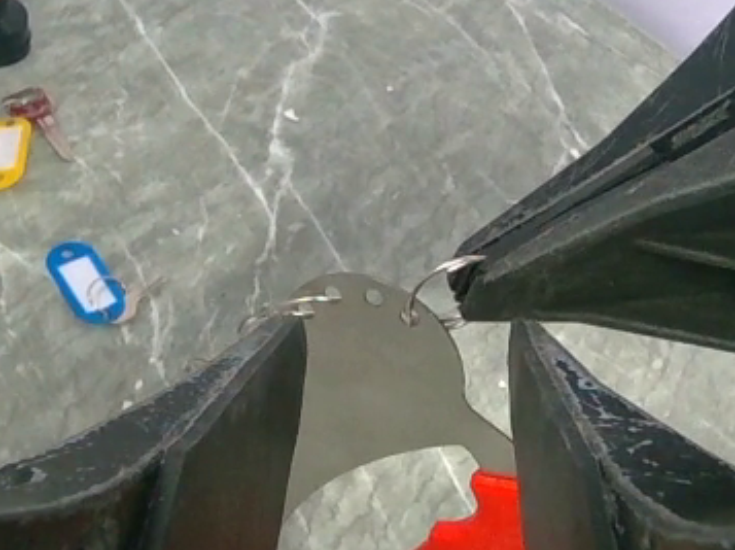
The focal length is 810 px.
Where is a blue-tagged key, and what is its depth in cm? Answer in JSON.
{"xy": [93, 293], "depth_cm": 36.4}
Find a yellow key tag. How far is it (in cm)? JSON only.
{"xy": [1, 163], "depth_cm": 38.9}
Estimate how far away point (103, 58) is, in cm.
46.3
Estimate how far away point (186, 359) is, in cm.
36.3
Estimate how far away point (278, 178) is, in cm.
45.0
